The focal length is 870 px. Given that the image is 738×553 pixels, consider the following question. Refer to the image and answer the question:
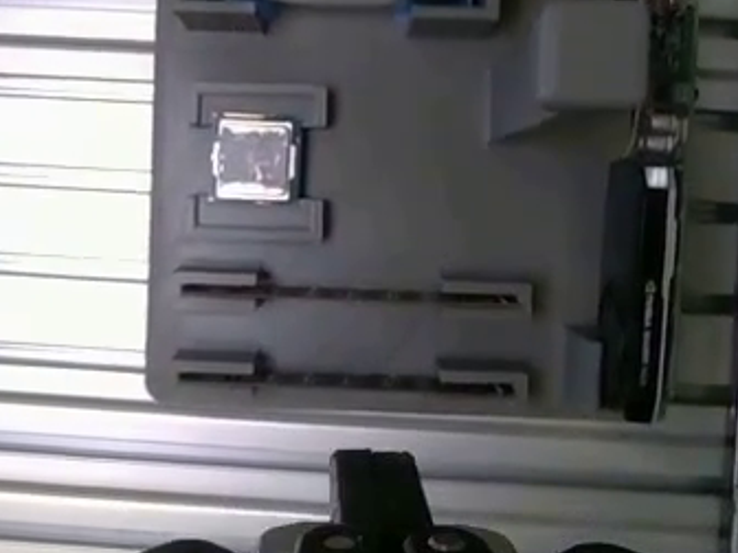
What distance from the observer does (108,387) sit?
378 mm

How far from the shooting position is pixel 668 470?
387 mm

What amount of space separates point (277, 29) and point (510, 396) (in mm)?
178

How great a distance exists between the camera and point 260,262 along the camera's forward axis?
36.6 centimetres

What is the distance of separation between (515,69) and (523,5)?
0.058 metres

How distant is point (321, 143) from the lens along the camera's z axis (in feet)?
1.194

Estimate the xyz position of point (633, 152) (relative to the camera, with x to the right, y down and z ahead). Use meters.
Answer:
(0.096, -0.046, 0.320)

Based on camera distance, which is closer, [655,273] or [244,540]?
[655,273]

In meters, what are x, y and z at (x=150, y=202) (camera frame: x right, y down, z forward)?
(-0.095, -0.032, 0.369)

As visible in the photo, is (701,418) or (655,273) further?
(701,418)

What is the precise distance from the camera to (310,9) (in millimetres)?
358

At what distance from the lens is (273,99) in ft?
1.160

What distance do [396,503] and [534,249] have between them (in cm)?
24.5

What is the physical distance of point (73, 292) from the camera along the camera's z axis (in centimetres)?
37.4

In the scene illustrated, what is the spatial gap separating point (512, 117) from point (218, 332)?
15.1 centimetres

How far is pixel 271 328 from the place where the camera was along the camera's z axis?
14.52 inches

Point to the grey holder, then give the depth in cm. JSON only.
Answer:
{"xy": [378, 145], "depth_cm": 36.4}
